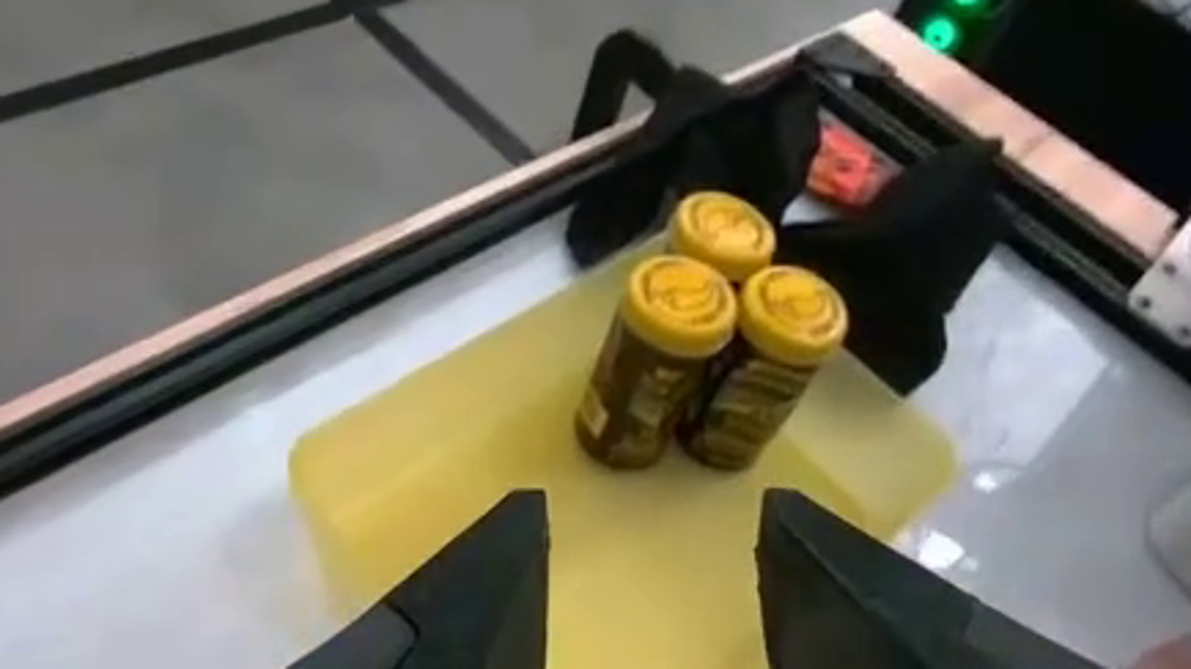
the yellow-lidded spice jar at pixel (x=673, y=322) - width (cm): 4.4
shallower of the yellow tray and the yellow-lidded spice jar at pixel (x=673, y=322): yellow-lidded spice jar
